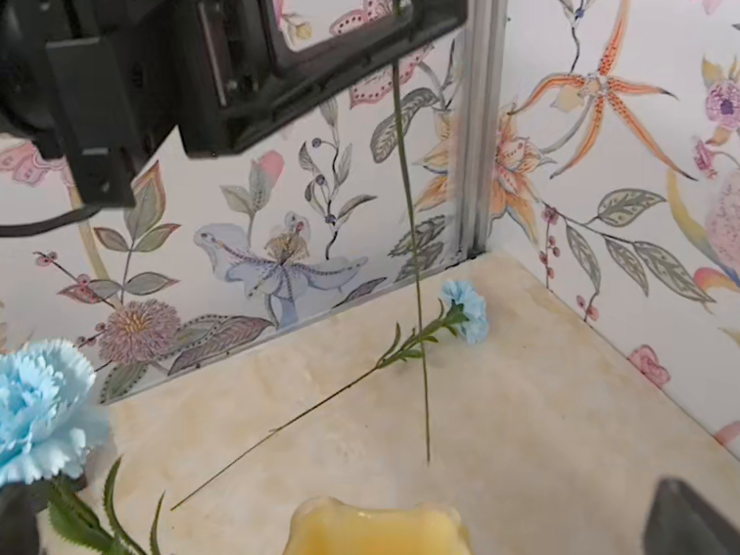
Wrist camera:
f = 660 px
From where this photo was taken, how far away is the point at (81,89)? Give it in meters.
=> Maybe 0.148 m.
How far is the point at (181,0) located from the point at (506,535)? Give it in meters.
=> Around 0.560 m, point to point.
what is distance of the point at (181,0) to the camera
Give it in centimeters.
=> The camera is 15.7 cm from the point at (181,0).
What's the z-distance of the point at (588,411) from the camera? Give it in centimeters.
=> Maybe 71.6 cm.
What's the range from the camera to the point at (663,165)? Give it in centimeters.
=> Its depth is about 62.2 cm.
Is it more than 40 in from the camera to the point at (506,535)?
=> nope
